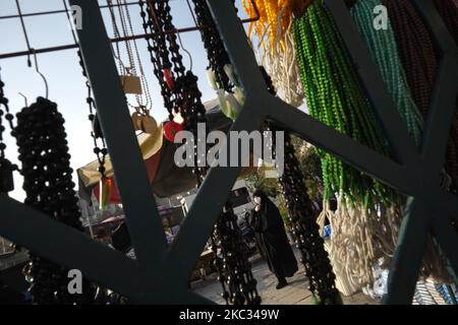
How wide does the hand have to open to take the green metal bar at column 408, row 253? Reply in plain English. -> 41 millimetres, roughly.
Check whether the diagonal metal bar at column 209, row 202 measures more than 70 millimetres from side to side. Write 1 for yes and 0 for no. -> 0
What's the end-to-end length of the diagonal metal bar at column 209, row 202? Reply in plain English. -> 244 millimetres end to end.
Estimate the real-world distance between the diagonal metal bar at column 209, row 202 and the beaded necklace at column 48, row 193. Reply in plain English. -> My estimate is 208 millimetres.
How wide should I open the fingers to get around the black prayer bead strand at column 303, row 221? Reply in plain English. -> The black prayer bead strand at column 303, row 221: about 41 millimetres.
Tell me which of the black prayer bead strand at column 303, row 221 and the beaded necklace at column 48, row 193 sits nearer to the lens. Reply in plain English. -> The beaded necklace is nearer the lens.
